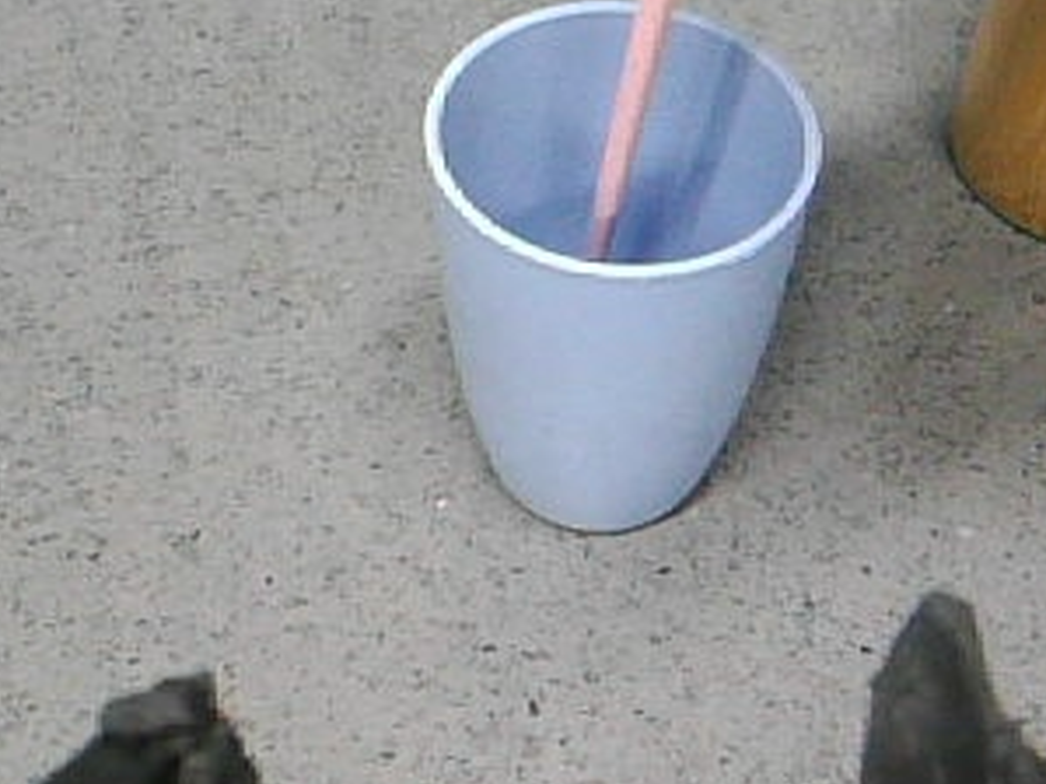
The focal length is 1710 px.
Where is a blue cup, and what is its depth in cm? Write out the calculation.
Pixel: (606, 372)
Edge pixels: (437, 215), (773, 311)
Size in the image = sqrt((773 - 437)**2 + (311 - 215)**2) = 349 px
Actual size ~ 6.9 cm
Distance from the camera = focal length * actual size / size in the image = 1710 * 6.9 / 349 = 33.8 cm
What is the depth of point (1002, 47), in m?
0.449
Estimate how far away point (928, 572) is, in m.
0.402
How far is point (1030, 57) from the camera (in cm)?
44.0
